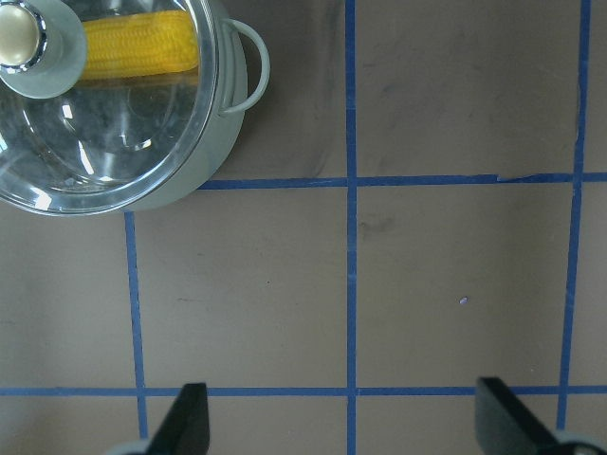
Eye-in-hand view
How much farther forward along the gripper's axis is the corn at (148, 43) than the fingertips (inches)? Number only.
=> 8.7
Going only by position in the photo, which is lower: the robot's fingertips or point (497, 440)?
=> point (497, 440)
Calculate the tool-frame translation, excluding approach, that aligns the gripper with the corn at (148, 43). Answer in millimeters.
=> left: 143, up: 192
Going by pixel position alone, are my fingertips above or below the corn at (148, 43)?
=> below
